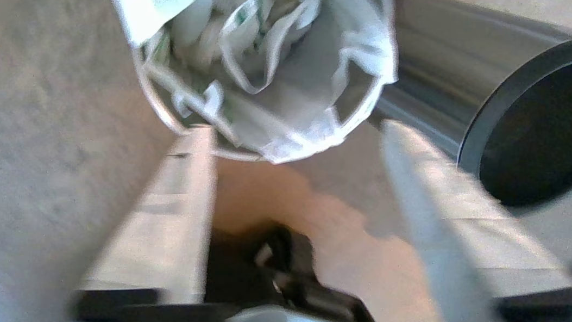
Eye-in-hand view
**Question:** What's the camera's distance to the trash bag seen at (267,54)?
**Answer:** 30.6 centimetres.

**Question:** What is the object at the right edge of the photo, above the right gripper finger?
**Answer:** A dark grey cylindrical container

**Question:** Give me the depth of point (445,20).
**Answer:** 44.9 centimetres.

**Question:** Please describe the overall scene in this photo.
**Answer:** Two gripper fingers reach towards a white plastic bag with crumpled material inside, held open around a rim. A dark grey cylindrical container lies on its side nearby, with its open end visible. The surface beneath is greyish-brown, and a dark shadow falls across its lower part.

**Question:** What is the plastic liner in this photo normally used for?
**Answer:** Holding rubbish

**Question:** Find which of point (72,39) and point (37,229) lies farther from the camera.
**Answer:** Point (37,229).

**Question:** Checking: how far is point (445,20) from the trash bag seen at (267,54)?
**Answer:** 27.3 centimetres.

